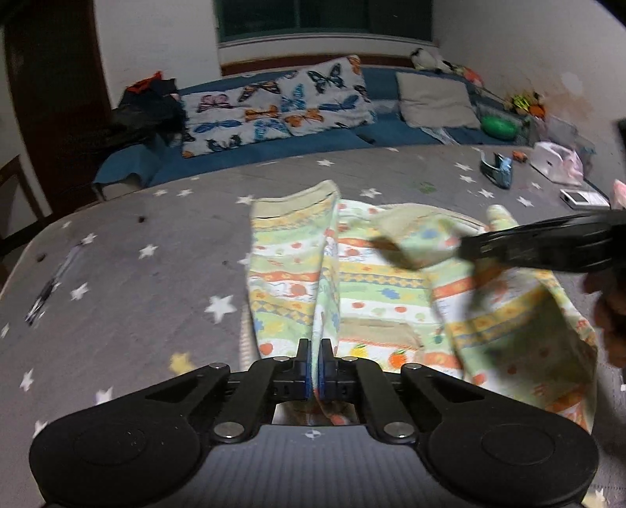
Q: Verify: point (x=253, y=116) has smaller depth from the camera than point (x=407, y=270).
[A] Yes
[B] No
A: B
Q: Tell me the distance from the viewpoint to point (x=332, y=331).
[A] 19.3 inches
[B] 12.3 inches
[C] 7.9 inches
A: C
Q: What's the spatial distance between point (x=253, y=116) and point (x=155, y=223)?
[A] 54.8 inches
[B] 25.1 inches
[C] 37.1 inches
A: A
